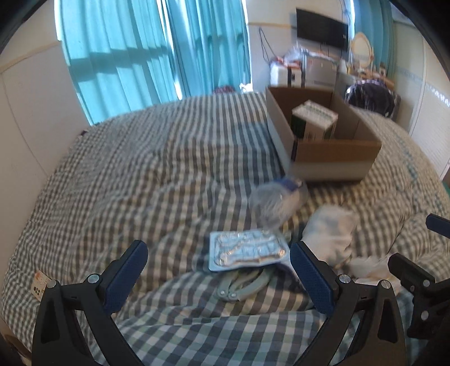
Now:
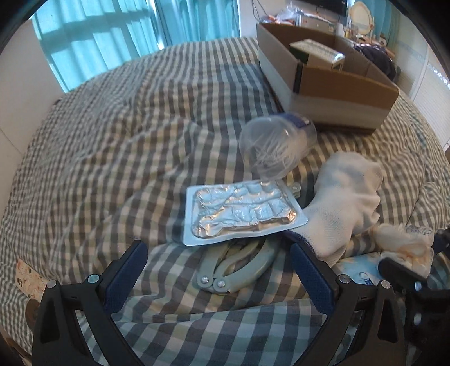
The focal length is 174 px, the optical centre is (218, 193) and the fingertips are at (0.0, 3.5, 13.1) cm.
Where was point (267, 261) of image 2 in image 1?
[265, 282]
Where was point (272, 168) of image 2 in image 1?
[271, 220]
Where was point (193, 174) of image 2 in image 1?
[214, 224]
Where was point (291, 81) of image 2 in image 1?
[289, 151]
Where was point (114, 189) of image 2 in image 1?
[150, 228]
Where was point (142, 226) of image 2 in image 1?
[174, 258]
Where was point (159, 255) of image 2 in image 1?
[189, 279]
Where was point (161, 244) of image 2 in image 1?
[189, 272]
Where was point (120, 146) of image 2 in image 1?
[152, 193]
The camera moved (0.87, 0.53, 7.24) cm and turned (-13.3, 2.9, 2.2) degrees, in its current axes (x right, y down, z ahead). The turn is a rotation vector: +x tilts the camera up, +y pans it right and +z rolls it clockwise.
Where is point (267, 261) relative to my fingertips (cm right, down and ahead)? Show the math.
Same point in image 1: (265, 282)
Lens distortion: too large to triangulate
Depth by eye: about 11.7 cm
Right of the camera: about 3.6 cm
Down from the camera: about 5.1 cm
Offset = (right, down, depth) - fingertips = (3.6, 5.1, 11.7) - (0.0, 3.5, 13.1) = (3.6, 1.6, -1.4) cm
Would the fingertips close on that exact spot? maybe
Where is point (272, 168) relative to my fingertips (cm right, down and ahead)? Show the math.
Same point in image 1: (271, 220)
Lens distortion: too large to triangulate
Depth by eye: about 16.4 cm
Right of the camera: about 5.3 cm
Down from the camera: about -2.4 cm
Offset = (right, down, depth) - fingertips = (5.3, -2.4, 16.4) - (0.0, 3.5, 13.1) = (5.3, -5.9, 3.3) cm
Would the fingertips close on that exact spot? no
